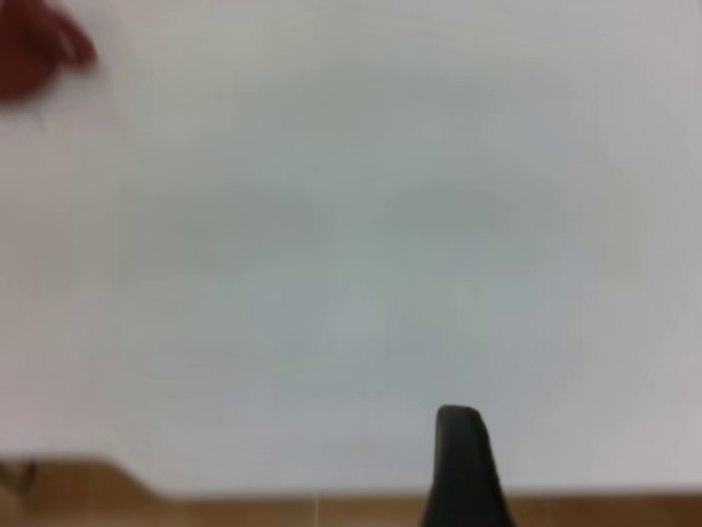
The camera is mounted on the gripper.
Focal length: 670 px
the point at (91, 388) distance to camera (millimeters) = 460
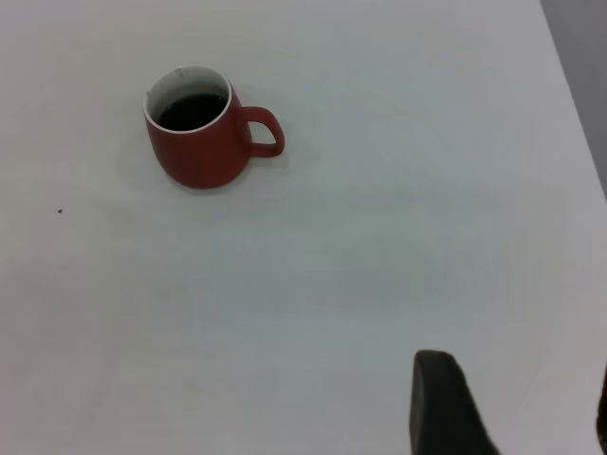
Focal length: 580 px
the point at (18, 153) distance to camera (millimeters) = 602
